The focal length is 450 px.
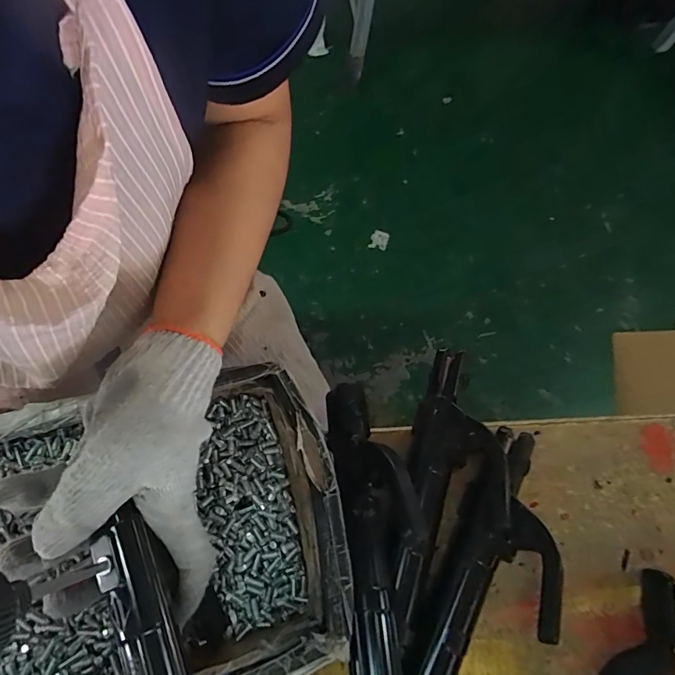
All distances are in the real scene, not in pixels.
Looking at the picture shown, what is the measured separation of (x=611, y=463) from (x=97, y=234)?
365mm

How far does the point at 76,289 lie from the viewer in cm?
19.8

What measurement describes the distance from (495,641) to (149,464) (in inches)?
9.80

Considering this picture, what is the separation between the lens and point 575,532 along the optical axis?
1.095 ft

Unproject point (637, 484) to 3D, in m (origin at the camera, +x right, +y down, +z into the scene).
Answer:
(0.207, 0.104, 0.349)

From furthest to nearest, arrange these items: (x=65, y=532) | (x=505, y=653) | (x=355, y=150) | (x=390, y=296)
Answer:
1. (x=355, y=150)
2. (x=390, y=296)
3. (x=505, y=653)
4. (x=65, y=532)

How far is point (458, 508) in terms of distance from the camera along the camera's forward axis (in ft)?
1.076

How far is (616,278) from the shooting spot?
1.341 m

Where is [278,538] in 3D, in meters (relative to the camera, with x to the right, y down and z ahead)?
(-0.039, 0.127, 0.281)

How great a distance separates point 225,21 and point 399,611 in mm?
340

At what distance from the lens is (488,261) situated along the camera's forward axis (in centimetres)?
137.3

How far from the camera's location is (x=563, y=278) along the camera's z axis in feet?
4.245

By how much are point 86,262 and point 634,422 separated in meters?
0.386

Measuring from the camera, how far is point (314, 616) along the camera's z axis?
25.2cm

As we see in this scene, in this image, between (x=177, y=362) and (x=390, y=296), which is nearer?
(x=177, y=362)

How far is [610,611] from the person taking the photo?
0.317 metres

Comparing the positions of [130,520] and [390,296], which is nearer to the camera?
[130,520]

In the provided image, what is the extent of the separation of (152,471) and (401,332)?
1.014 m

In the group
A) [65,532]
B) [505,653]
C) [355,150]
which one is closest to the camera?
[65,532]

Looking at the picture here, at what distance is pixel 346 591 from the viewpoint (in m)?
0.248

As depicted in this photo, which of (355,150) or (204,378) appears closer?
(204,378)

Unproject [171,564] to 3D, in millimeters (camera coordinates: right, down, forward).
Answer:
(-90, 121, 229)

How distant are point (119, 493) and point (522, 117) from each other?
1.708m
